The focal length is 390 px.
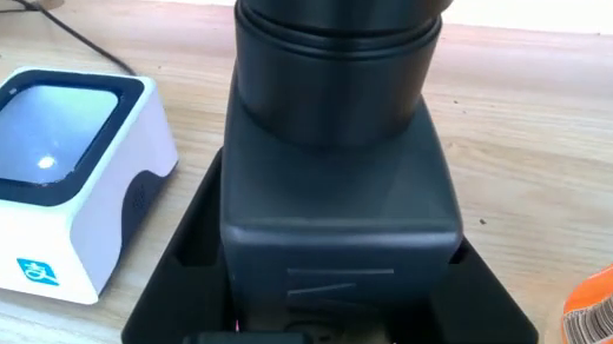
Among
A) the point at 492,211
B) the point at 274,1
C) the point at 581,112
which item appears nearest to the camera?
the point at 274,1

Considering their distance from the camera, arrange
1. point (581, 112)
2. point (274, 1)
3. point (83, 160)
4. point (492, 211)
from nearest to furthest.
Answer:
point (274, 1), point (83, 160), point (492, 211), point (581, 112)

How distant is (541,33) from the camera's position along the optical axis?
38.6 cm

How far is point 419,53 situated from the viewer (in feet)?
0.207

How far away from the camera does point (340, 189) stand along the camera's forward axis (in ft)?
0.221

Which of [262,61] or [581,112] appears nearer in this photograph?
[262,61]

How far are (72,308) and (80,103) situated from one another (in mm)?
108

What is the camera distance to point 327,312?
0.257 ft

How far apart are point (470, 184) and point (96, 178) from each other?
21.5cm

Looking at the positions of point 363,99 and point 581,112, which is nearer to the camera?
point 363,99

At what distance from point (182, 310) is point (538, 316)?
0.617 ft

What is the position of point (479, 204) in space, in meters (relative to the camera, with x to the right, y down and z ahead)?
(0.104, 0.020, 0.240)

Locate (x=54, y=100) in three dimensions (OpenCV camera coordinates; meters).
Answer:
(-0.140, -0.040, 0.205)

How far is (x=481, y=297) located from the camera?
0.079m

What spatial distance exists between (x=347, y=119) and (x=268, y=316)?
42 mm

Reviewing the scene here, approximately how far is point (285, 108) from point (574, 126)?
0.292 metres

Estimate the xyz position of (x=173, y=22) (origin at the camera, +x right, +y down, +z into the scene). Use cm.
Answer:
(-14.1, -15.9, 40.0)

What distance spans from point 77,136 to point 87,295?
0.259 feet

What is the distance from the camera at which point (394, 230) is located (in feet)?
0.211

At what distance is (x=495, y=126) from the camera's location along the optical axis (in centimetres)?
28.2

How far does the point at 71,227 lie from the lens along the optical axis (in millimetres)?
154

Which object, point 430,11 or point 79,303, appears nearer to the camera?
point 430,11

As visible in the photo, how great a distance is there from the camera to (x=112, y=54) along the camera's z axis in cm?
35.9
